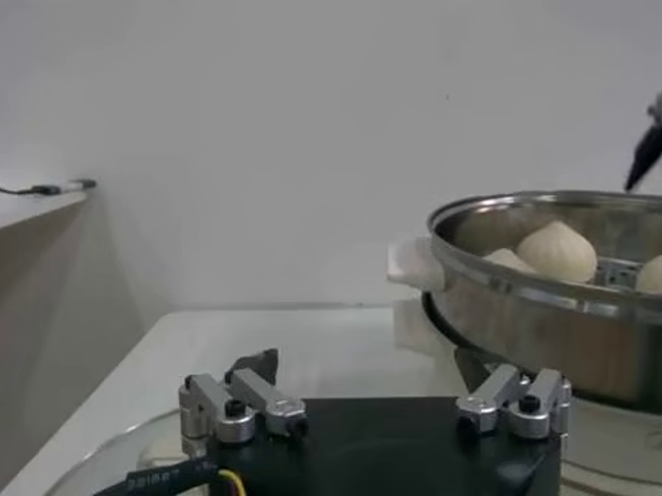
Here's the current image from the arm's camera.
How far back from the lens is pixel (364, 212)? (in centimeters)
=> about 68.4 cm
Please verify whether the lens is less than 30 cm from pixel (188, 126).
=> no
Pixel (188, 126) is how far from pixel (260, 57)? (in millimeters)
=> about 149 mm
